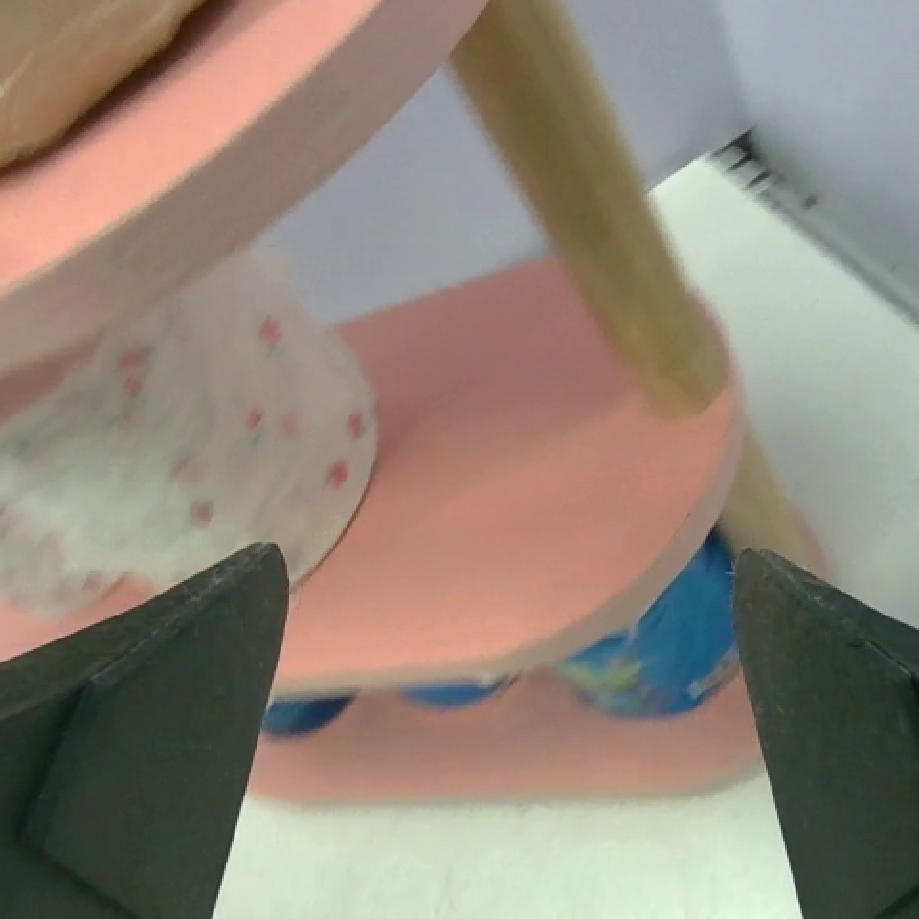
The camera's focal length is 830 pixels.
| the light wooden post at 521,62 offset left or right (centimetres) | 0.3 to the right |
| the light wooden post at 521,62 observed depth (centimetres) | 18.2 |
